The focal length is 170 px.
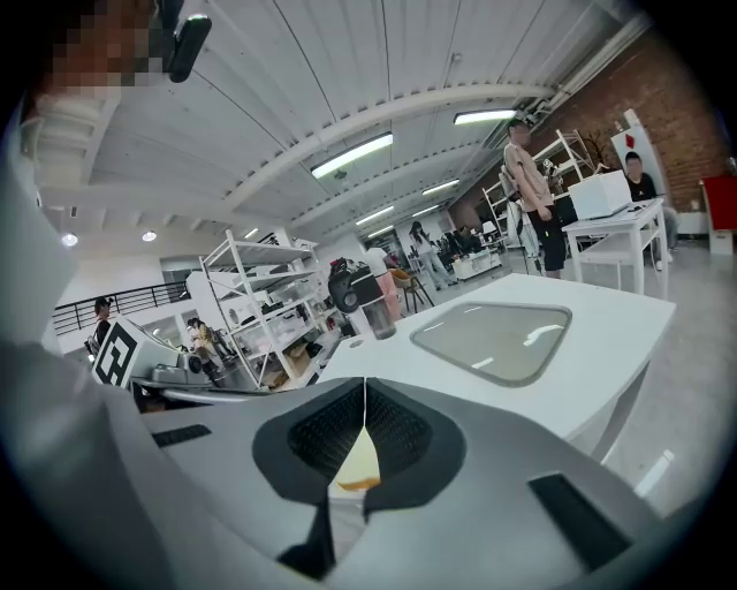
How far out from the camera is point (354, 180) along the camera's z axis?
10.875 feet

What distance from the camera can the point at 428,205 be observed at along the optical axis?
16.401 feet

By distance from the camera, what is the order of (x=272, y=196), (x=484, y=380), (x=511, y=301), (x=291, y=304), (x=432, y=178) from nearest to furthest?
(x=484, y=380)
(x=511, y=301)
(x=291, y=304)
(x=272, y=196)
(x=432, y=178)

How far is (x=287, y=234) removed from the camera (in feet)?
11.48

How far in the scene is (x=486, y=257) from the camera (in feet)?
10.63

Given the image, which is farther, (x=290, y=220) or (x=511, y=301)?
(x=290, y=220)

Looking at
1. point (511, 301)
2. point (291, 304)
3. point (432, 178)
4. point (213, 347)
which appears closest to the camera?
point (511, 301)

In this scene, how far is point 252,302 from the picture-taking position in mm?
1531

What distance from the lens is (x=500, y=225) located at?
13.503 ft

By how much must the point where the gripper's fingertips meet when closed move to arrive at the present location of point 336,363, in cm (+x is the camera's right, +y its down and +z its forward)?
(-9.5, 18.4, 44.7)

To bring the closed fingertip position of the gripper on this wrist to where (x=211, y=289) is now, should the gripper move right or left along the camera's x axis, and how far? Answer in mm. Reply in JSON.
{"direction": "left", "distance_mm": 1793}

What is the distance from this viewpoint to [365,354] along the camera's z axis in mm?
535

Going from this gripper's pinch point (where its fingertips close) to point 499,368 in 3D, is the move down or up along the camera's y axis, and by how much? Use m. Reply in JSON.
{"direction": "down", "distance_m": 0.074}

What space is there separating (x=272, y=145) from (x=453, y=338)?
2660 mm

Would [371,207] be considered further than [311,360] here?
Yes

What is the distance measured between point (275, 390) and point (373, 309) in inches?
73.71

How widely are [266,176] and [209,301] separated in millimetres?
5853

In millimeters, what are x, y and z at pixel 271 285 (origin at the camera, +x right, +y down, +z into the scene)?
(-1497, -116, 2510)

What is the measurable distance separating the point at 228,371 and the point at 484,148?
8.13 m

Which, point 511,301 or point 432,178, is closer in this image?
point 511,301

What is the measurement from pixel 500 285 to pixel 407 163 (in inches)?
156.48

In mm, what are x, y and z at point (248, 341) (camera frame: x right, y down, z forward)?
(-1374, 565, 1742)

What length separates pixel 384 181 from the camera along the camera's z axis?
3537 millimetres

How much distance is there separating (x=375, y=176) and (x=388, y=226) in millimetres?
1767

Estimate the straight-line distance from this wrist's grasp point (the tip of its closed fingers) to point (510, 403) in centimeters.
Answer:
23.4

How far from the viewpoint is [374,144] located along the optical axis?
1.88 metres

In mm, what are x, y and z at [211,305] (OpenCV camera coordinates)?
(-5730, 489, 5130)
